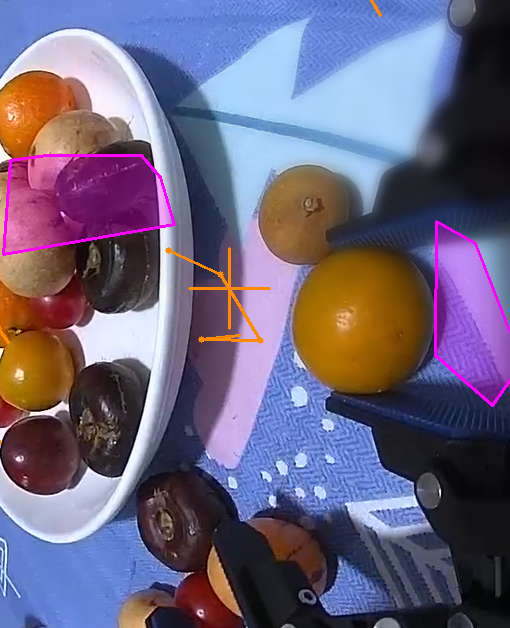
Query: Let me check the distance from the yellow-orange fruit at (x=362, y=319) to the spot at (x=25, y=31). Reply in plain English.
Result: A string stretched from the yellow-orange fruit at (x=362, y=319) to the spot at (x=25, y=31) would measure 34.1 cm.
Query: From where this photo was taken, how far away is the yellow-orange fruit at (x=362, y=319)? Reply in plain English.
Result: The camera sees the yellow-orange fruit at (x=362, y=319) at a depth of 10.2 cm.
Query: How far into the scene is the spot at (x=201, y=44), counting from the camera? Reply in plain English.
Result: The distance between the camera and the spot at (x=201, y=44) comes out to 17.7 cm.
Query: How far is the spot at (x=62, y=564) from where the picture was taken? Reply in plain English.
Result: From the lens, the spot at (x=62, y=564) is about 26.2 cm away.
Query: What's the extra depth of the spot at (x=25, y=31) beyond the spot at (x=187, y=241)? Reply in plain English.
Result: Behind the spot at (x=187, y=241), at a greater camera distance, sits the spot at (x=25, y=31), by 13.7 cm.
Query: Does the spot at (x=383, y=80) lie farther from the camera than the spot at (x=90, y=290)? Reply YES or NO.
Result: NO
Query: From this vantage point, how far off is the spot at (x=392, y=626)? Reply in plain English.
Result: In camera coordinates, the spot at (x=392, y=626) has a depth of 7.1 cm.
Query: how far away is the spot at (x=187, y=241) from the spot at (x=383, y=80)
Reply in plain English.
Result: The direct distance between the spot at (x=383, y=80) and the spot at (x=187, y=241) works out to 8.0 cm.
